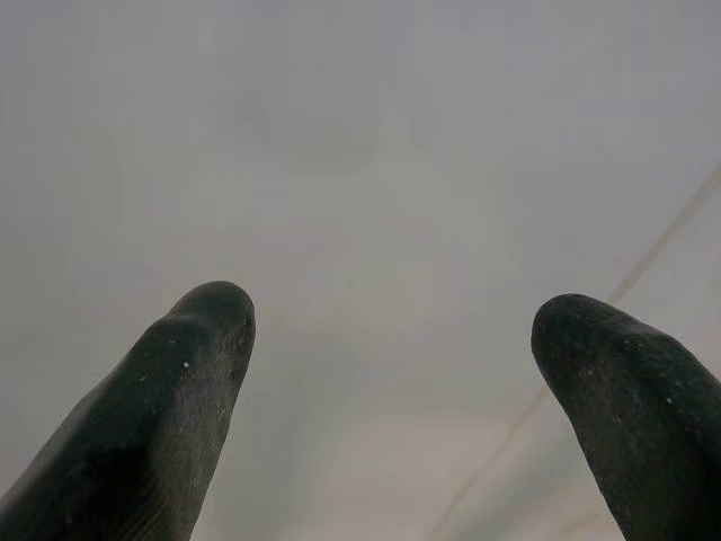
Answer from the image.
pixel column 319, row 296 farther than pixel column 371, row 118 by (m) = 0.075
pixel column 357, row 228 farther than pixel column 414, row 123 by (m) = 0.039
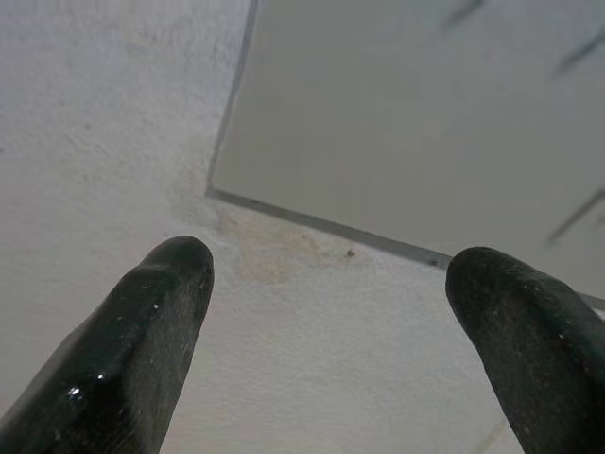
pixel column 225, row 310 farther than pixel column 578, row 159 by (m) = 0.046
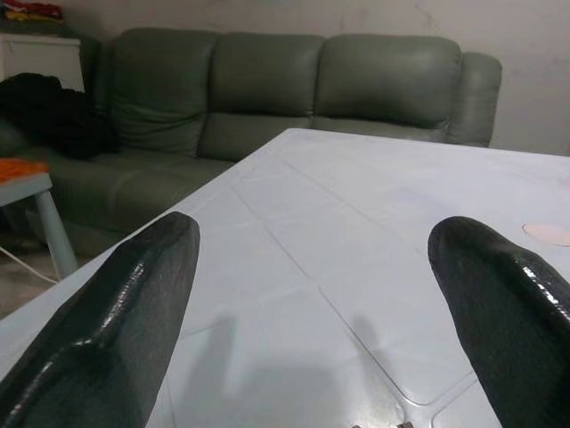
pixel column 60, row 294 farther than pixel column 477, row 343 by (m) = 0.153
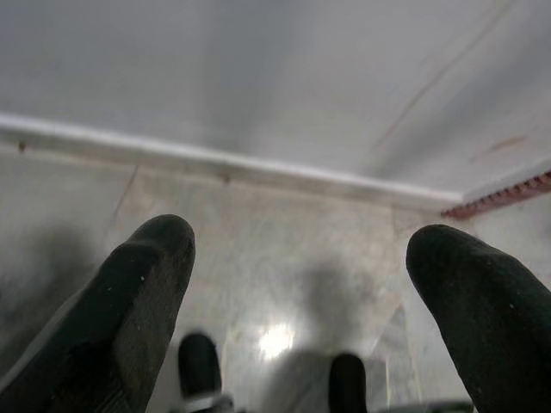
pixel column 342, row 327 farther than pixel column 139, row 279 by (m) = 0.612
